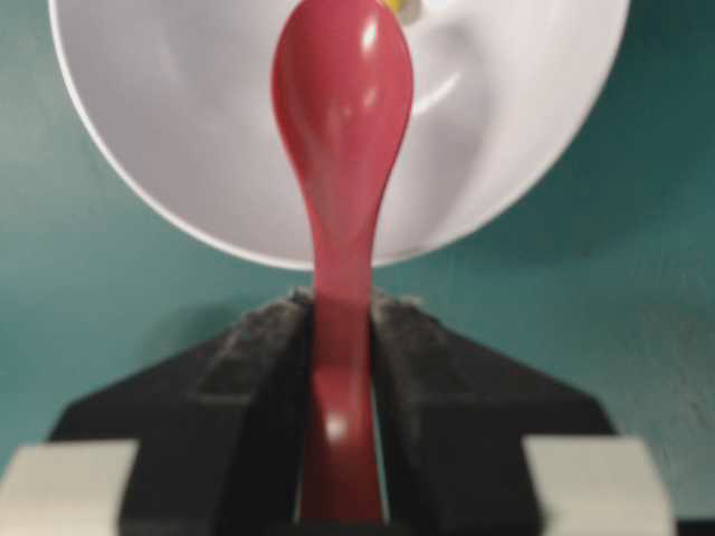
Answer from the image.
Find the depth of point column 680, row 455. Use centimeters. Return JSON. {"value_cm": 24.4}
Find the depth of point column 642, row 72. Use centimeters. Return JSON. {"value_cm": 23.2}
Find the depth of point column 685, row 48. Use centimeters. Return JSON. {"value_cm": 22.9}
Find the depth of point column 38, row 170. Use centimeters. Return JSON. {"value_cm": 27.8}
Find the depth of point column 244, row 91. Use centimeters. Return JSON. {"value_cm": 24.0}
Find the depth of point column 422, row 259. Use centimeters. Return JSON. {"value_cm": 25.5}
